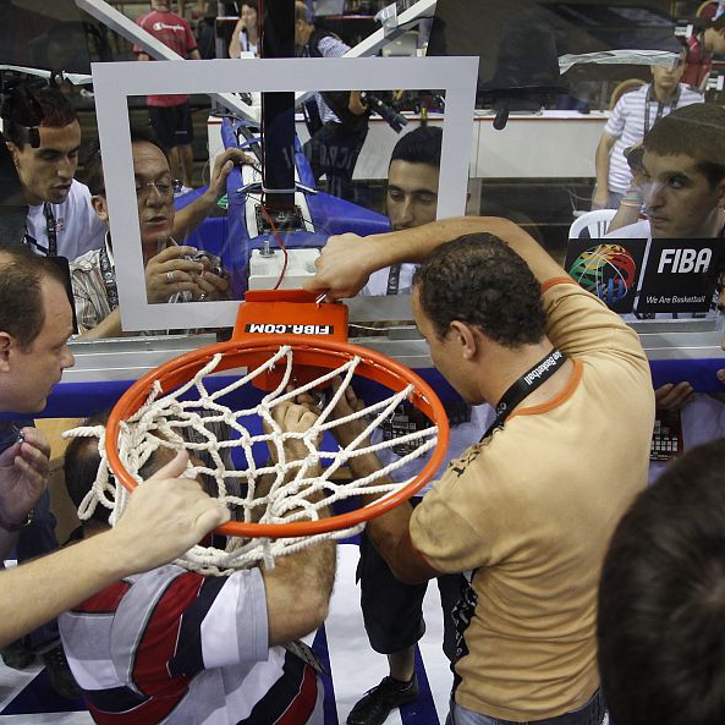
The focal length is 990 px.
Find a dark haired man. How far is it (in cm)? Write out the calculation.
Location: (516, 460)
Endpoints: (487, 218), (545, 720)
Size in pixels = √((545 − 487)² + (720 − 218)²) = 505 px
Real size ≈ 68.9 cm
Distance from the camera = focal length × real size ÷ size in pixels = 990 × 68.9 ÷ 505 = 135.1 cm
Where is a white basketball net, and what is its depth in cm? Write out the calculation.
Location: (247, 482)
Endpoints: (64, 434), (434, 445)
Size in pixels = √((434 − 64)² + (445 − 434)²) = 370 px
Real size ≈ 54.0 cm
Distance from the camera = focal length × real size ÷ size in pixels = 990 × 54.0 ÷ 370 = 144.5 cm
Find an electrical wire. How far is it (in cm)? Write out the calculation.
Location: (279, 242)
Endpoints: (265, 204), (279, 287)
Size in pixels = √((279 − 265)² + (287 − 204)²) = 84 px
Real size ≈ 14.4 cm
Distance from the camera = focal length × real size ÷ size in pixels = 990 × 14.4 ÷ 84 = 169.7 cm
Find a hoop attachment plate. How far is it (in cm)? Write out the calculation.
Location: (289, 325)
Endpoints: (234, 327), (347, 327)
Size in pixels = 347 − 234 = 113 px
Real size ≈ 18.2 cm
Distance from the camera = focal length × real size ÷ size in pixels = 990 × 18.2 ÷ 113 = 159.5 cm
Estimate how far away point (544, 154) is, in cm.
169.1
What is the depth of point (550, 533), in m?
1.256
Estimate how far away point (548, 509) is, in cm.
124.8
